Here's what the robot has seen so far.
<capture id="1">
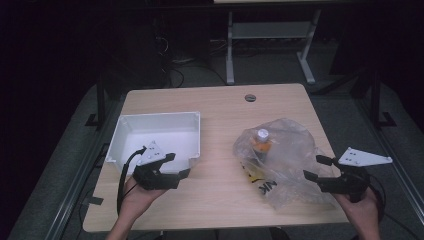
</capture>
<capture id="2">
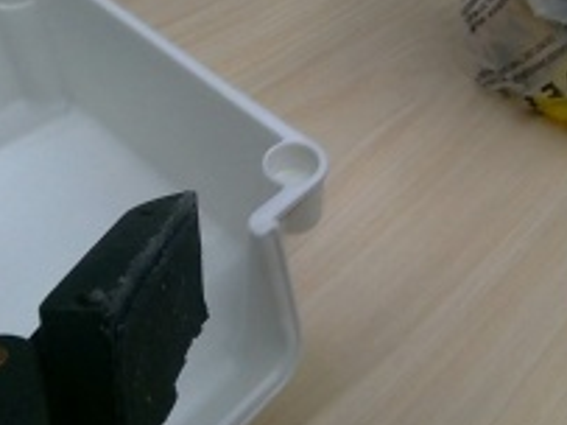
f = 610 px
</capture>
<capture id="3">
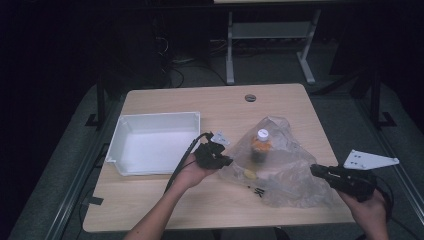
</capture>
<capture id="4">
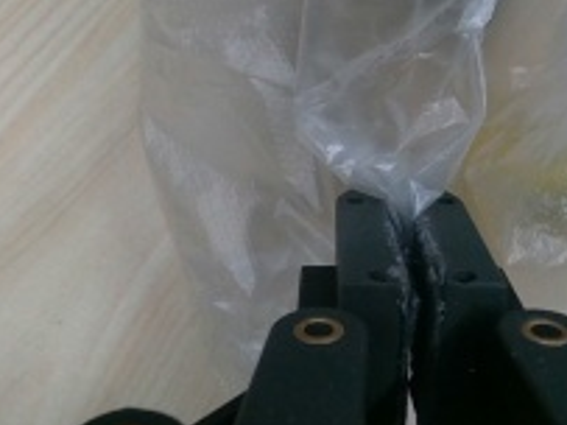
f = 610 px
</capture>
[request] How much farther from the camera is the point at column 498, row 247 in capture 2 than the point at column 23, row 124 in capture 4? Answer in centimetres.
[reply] 6.4cm.
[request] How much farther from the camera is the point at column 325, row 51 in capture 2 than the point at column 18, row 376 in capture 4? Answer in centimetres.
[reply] 17.1cm.
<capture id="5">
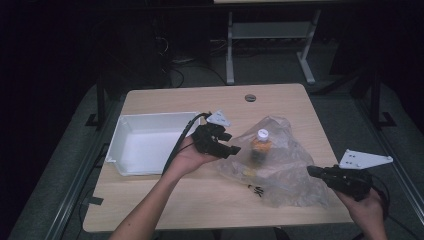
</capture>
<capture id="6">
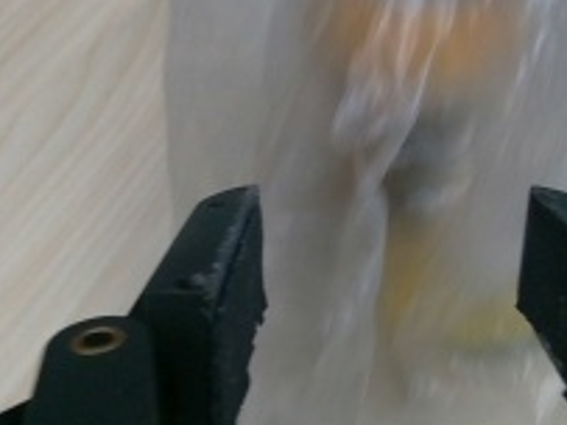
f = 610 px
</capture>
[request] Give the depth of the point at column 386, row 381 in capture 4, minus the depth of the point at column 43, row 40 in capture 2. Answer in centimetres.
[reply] -20.4cm.
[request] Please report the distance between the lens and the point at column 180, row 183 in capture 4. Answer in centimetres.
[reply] 18.2cm.
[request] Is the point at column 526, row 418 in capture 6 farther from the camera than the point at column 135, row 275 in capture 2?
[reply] Yes.
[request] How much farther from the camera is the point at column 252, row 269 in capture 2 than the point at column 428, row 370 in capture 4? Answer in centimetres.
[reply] 10.2cm.
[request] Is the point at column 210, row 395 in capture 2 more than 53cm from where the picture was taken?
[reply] No.
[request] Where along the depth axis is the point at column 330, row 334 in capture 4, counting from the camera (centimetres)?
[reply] 7.4cm.
